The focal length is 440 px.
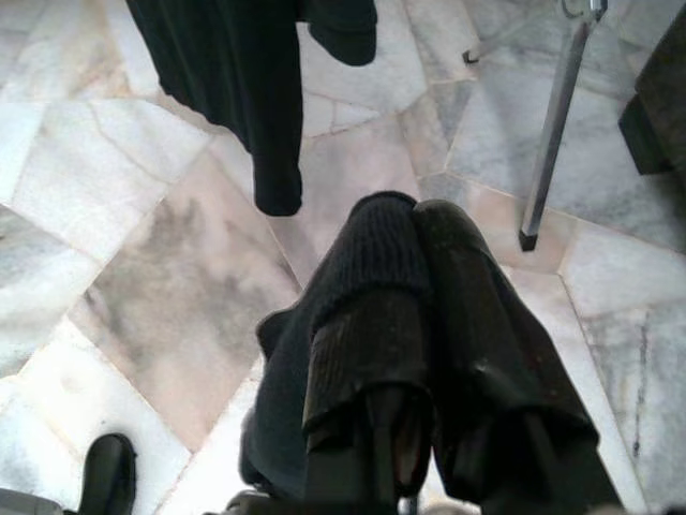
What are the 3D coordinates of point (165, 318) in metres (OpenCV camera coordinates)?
(-0.289, 0.110, 0.706)

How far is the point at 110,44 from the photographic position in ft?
2.962

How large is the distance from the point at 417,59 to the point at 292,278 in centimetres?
51.5

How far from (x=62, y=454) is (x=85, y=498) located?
3.34 inches

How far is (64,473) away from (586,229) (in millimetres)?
910

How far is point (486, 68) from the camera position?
876mm

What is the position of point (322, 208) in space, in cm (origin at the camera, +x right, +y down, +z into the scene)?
(-3.9, -7.3, 77.3)

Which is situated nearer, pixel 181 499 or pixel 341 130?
pixel 181 499

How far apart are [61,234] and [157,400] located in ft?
1.126

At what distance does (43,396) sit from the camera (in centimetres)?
66.8

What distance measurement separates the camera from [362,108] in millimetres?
846

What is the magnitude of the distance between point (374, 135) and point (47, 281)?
2.045 ft

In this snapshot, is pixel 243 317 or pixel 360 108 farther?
pixel 360 108

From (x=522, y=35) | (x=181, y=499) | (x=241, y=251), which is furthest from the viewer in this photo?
(x=522, y=35)

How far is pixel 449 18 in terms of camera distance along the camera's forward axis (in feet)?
3.011

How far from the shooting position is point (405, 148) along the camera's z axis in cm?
81.6

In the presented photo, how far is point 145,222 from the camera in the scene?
2.508ft

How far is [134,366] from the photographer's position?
0.680 m

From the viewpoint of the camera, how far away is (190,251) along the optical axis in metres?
0.744

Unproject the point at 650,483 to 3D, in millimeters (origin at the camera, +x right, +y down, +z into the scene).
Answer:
(436, 333, 627)

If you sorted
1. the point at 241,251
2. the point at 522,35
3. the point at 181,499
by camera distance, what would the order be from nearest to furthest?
the point at 181,499 < the point at 241,251 < the point at 522,35

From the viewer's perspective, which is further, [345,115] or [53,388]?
[345,115]

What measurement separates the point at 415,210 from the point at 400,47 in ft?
2.990
